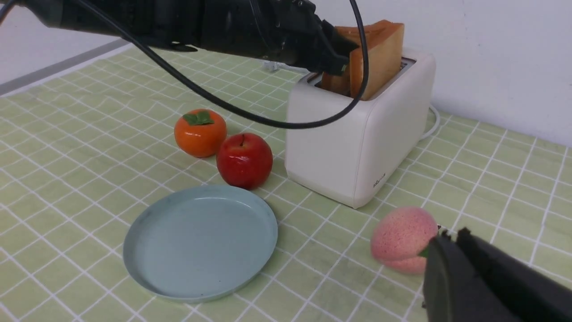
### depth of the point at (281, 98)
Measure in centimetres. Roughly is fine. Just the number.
83

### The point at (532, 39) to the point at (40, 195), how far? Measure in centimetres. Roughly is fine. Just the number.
79

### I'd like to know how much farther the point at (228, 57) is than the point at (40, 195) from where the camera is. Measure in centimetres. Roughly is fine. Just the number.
40

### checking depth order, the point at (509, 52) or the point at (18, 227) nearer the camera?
point at (18, 227)

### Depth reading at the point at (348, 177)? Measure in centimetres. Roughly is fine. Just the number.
52

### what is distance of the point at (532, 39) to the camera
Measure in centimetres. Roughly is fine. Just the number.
64

